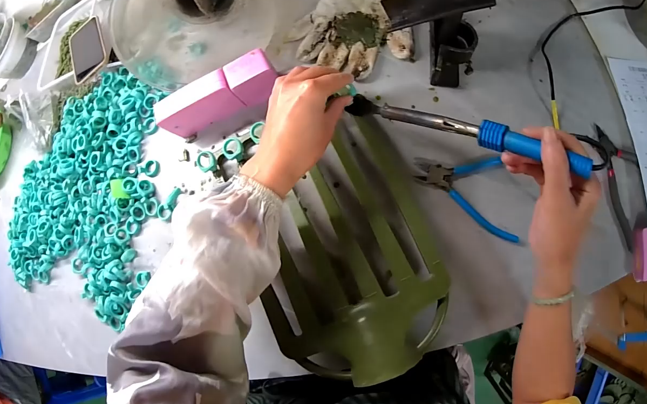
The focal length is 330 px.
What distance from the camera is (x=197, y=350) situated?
10.27 inches

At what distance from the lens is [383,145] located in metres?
0.383

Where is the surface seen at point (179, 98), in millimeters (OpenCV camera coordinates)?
(-179, -130, 375)

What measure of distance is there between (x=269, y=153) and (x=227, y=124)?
176mm

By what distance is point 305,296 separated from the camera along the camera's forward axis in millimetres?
355

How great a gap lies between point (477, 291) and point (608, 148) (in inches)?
11.67

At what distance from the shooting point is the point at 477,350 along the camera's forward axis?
1.004m

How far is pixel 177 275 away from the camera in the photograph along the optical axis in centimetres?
26.0

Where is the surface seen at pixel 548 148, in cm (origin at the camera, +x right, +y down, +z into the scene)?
(18.0, -4.2, 21.9)

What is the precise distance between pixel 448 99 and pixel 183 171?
0.372 m

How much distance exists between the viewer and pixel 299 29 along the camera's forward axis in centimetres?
42.7

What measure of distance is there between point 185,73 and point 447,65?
0.356 m

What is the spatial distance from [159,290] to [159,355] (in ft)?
0.188

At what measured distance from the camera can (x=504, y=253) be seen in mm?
352

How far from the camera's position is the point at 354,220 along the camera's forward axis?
38.9 centimetres

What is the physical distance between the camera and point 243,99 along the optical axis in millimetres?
421

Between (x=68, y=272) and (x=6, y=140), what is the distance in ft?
1.373

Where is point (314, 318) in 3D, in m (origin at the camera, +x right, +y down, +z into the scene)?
(-0.009, 0.125, 0.344)
